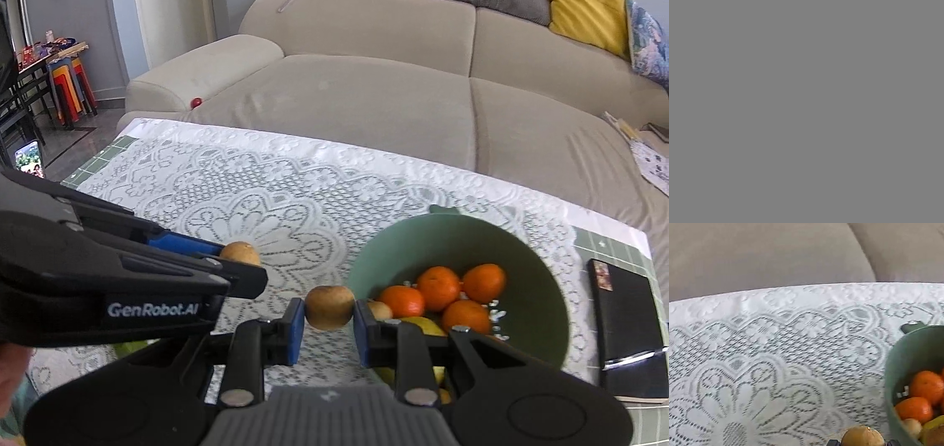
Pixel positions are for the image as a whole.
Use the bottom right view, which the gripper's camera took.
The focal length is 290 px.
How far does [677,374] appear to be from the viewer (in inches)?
14.82

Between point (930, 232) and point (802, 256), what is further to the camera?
point (930, 232)

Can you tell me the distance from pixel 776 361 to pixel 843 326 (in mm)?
121

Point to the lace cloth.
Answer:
(730, 368)

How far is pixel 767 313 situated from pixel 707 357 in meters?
0.123

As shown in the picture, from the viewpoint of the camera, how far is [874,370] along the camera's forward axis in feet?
1.226

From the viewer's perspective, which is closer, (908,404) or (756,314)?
(908,404)

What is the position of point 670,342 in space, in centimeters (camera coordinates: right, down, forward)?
(-22.0, 0.4, 42.6)

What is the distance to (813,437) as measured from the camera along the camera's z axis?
304 millimetres

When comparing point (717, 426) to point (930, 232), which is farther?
point (930, 232)

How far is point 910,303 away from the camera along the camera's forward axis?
491 millimetres

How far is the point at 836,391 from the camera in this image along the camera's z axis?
349mm

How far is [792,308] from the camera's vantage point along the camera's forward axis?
0.477m

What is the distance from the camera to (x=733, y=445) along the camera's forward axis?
29.5 centimetres

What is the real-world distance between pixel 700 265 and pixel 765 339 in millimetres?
300

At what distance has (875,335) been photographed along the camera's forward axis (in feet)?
1.403

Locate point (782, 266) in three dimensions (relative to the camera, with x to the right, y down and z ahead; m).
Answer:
(-0.053, -0.143, 0.594)
